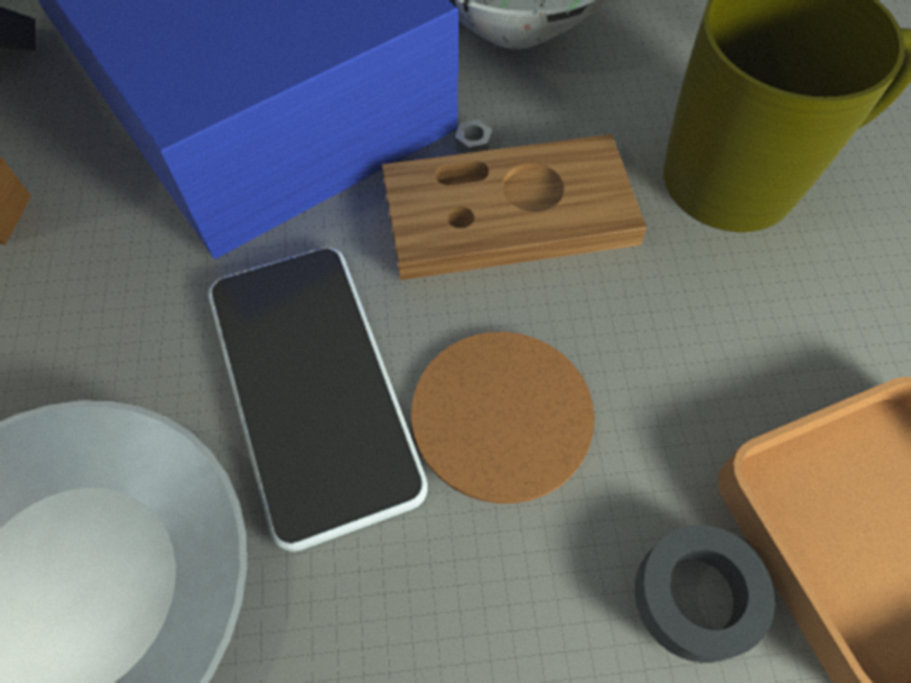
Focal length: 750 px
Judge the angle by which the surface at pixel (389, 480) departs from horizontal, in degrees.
0
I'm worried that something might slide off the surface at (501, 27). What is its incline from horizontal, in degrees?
60
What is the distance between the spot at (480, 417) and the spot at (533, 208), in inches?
4.9
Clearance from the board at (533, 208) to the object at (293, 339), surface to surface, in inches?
1.0
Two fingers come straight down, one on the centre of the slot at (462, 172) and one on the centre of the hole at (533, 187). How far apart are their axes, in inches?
1.6
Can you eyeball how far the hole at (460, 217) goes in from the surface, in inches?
0.5
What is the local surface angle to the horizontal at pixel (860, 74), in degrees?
88
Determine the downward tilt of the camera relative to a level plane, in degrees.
62
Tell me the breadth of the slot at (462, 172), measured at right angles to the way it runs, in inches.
0.6
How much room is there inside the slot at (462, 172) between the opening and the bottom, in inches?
0.5
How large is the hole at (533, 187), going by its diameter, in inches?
1.3
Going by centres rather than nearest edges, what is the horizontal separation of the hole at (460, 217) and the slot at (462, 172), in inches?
1.2
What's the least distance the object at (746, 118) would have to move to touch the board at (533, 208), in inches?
1.0
